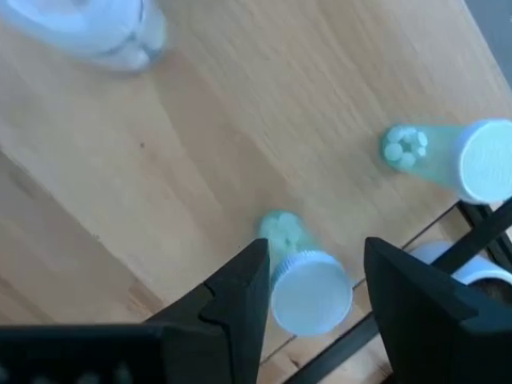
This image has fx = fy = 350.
**Project the fingertip-to-white cap at (492,155) vector onto the approach axis: how long is it? A rough figure will do. Don't use digits.**
eight millimetres

**Say whether the arm needs to shift left or right to align with the white cap at (492,155).**
right

**hand lined up w/ the white bottle at (108,31) to within 40 millimetres?**
no

**Along the viewing direction, how far away is the white bottle at (108,31)? A rough figure will do. Don't use digits.**
eighty-eight millimetres

